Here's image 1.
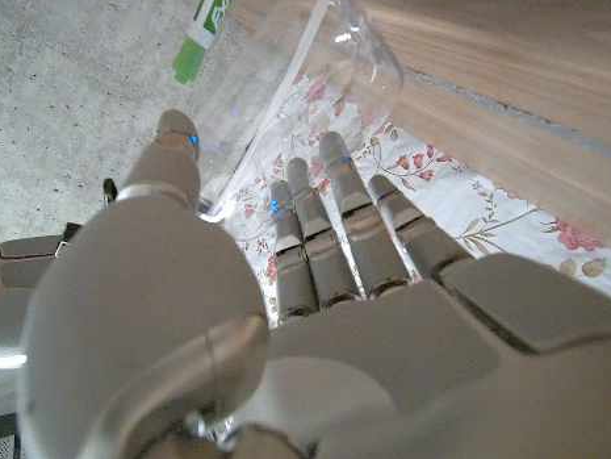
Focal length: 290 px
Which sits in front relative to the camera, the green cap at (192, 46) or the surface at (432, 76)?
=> the green cap at (192, 46)
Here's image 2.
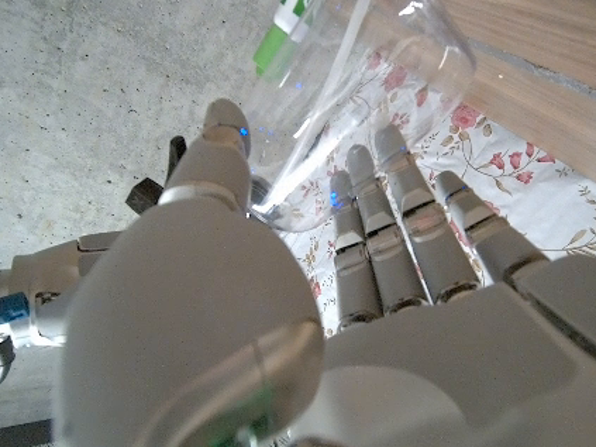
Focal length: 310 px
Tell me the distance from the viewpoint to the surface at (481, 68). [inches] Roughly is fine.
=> about 13 inches
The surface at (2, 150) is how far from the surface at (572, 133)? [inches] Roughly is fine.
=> about 38 inches
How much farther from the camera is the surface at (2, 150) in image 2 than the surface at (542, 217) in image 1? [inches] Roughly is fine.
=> 11 inches
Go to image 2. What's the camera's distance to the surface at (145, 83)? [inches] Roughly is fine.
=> about 29 inches
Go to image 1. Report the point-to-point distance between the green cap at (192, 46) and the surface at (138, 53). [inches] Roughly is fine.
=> about 24 inches
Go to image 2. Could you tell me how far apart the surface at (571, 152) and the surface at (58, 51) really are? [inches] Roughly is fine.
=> about 34 inches
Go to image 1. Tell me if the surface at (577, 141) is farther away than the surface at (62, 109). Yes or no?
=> no
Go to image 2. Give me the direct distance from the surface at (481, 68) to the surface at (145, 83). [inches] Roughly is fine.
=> about 27 inches
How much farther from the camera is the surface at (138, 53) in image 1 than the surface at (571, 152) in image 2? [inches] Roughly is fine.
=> 13 inches
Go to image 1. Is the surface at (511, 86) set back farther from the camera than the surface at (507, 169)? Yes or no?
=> no
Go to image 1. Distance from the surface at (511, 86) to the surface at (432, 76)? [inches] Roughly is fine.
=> about 3 inches
